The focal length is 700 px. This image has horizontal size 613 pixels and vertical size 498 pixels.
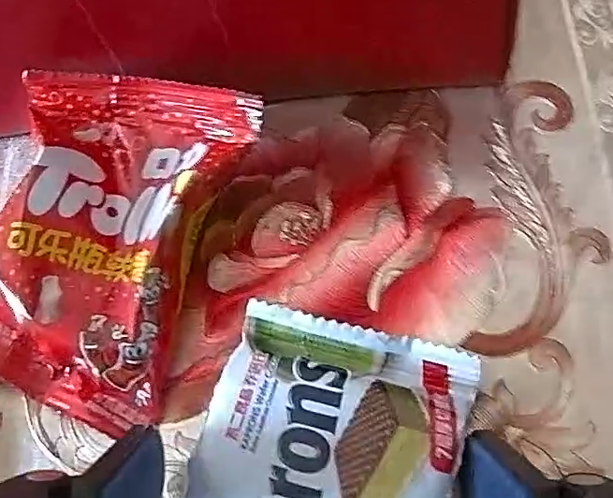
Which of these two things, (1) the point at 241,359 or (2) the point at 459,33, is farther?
(2) the point at 459,33

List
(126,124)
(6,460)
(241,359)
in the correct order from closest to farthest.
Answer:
(241,359) → (6,460) → (126,124)

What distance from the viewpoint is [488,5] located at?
17.2 centimetres

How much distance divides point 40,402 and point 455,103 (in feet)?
0.481

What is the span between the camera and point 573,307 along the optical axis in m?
0.169

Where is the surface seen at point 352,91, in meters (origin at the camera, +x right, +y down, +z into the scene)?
(0.014, -0.048, 0.207)

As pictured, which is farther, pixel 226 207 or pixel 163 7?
pixel 226 207

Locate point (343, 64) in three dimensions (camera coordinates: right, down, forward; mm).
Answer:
(11, -53, 196)

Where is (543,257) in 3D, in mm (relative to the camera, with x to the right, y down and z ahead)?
(62, 2, 177)

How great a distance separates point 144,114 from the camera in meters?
0.196

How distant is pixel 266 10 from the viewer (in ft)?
0.584

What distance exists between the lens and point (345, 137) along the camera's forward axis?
20.4 cm

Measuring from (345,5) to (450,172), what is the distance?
0.055 m

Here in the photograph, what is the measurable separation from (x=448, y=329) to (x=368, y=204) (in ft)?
0.139

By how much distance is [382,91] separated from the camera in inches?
8.19

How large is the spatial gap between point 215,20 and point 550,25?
0.109m

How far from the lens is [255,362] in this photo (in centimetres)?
14.2

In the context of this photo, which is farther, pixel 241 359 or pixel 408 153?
pixel 408 153

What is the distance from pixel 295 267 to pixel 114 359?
0.054m

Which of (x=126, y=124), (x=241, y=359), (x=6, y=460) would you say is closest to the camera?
(x=241, y=359)

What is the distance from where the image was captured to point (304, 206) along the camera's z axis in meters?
0.196

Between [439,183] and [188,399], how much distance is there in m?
0.090

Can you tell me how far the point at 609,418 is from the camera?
15.5cm
